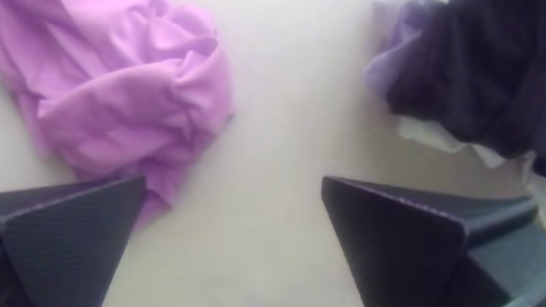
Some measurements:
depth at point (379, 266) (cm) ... 7.6
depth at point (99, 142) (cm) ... 13.1
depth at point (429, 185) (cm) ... 19.0
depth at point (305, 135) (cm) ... 19.2
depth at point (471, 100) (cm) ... 11.0
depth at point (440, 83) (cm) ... 11.9
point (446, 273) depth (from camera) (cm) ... 5.1
